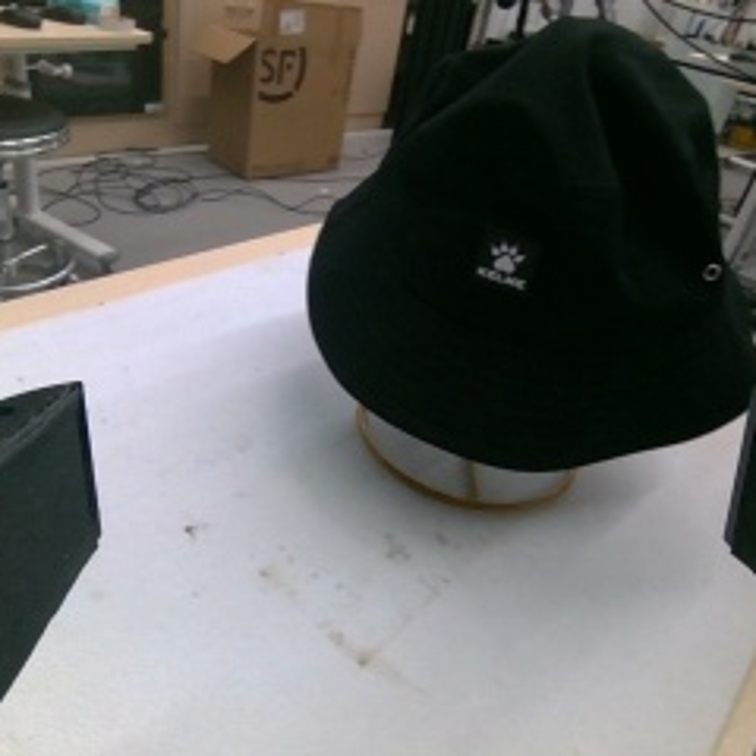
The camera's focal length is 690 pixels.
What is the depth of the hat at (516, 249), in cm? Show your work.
True size ≈ 22.6 cm
Edge pixels: (475, 50), (562, 467)
Size in pixels = √((562 − 475)² + (467 − 50)²) = 426 px
Distance from the camera = focal length × true size ÷ size in pixels = 690 × 22.6 ÷ 426 = 36.6 cm
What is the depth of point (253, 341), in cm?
55.0
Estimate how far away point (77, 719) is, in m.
0.282
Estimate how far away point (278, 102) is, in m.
2.725
